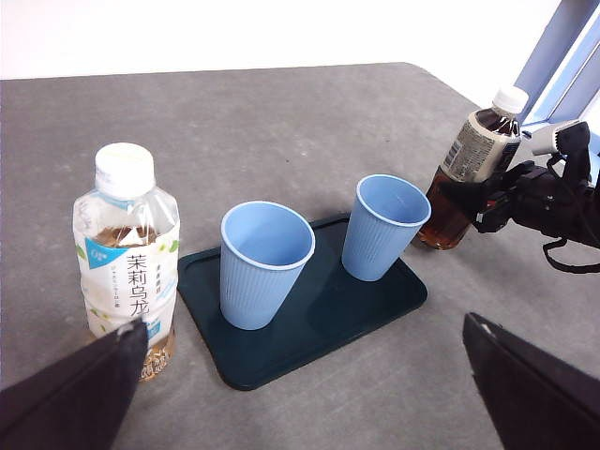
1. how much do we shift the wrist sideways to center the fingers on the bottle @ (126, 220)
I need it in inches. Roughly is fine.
left 4 in
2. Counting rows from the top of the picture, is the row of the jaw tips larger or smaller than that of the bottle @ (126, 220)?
larger
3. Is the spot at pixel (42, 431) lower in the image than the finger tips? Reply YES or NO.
YES
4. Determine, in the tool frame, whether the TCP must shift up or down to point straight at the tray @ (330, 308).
down
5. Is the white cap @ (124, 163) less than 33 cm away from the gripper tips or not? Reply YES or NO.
YES
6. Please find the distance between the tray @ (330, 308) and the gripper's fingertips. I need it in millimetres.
approx. 352 mm
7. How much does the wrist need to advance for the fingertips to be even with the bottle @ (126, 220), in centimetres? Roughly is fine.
approx. 13 cm
